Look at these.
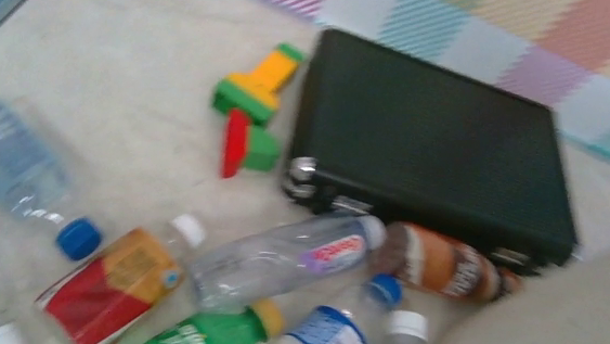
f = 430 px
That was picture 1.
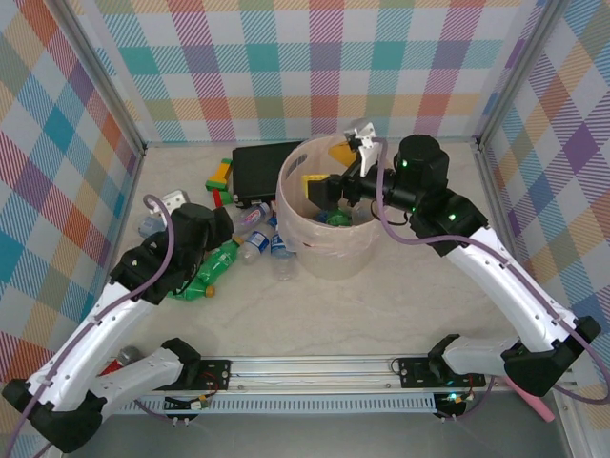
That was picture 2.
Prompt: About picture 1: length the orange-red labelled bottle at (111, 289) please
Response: 5.0 inches

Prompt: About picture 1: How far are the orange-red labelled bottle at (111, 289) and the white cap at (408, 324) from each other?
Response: 9.3 inches

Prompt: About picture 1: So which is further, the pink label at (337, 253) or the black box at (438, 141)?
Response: the black box

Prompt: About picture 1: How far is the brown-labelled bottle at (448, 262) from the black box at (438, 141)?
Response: 5.0 inches

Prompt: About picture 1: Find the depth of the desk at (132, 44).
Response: 18.6 inches

